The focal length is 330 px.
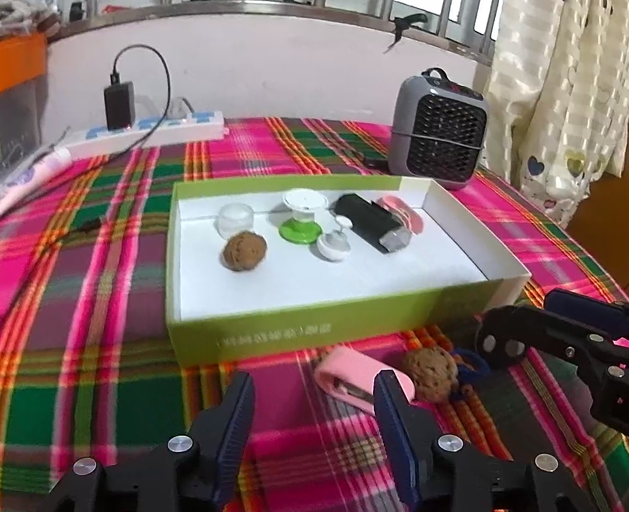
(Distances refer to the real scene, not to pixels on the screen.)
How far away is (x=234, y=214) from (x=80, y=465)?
202 mm

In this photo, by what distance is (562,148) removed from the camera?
635mm

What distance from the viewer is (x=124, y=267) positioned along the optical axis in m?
0.21

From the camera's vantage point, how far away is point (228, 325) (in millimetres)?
146

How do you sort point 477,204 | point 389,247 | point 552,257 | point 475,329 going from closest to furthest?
point 475,329, point 389,247, point 552,257, point 477,204

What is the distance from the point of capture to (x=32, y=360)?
0.452 feet

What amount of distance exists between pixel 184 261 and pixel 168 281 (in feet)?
0.22

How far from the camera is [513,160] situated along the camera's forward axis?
0.71m

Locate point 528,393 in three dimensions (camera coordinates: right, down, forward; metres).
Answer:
(0.137, 0.083, 0.166)

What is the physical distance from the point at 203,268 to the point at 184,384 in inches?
3.46

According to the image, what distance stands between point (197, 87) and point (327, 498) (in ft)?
2.02

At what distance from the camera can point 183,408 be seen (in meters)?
0.14

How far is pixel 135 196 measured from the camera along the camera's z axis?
0.948 ft

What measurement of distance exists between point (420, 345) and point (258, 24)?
0.58m

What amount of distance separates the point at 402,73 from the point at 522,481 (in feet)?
2.35

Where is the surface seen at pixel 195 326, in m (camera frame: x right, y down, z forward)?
(-0.053, 0.031, 0.140)

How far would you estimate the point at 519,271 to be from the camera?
0.22 metres

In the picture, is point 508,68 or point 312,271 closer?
point 312,271

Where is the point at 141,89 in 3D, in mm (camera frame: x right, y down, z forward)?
(-305, -308, 487)

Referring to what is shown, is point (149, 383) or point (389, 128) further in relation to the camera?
point (389, 128)

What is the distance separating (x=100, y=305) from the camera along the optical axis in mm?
180

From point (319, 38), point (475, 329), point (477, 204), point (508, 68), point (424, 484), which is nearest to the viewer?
point (424, 484)

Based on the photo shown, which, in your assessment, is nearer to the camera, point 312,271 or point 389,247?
point 312,271
